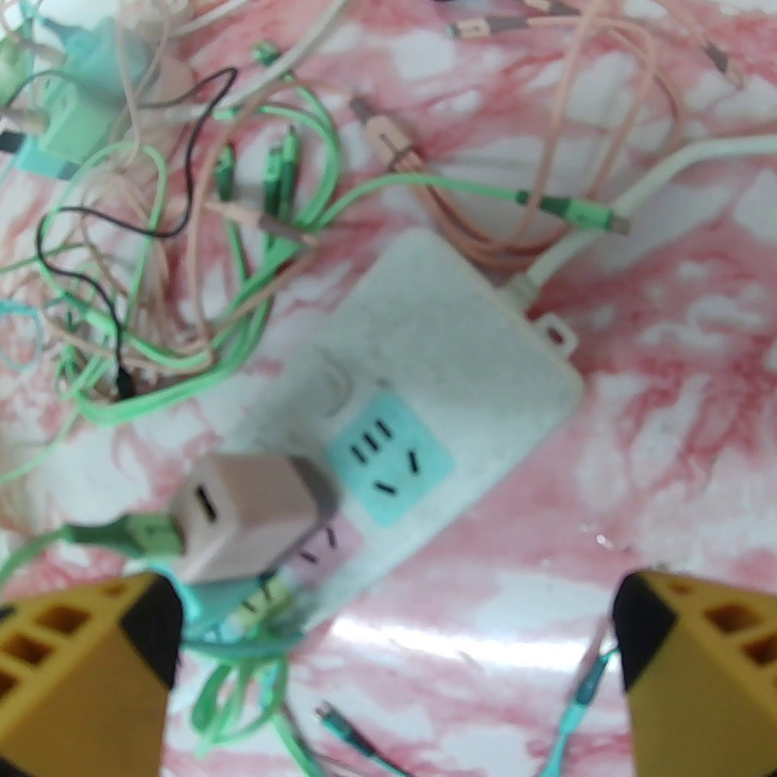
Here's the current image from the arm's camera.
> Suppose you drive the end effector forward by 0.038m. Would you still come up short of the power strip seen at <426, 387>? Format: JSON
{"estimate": true}
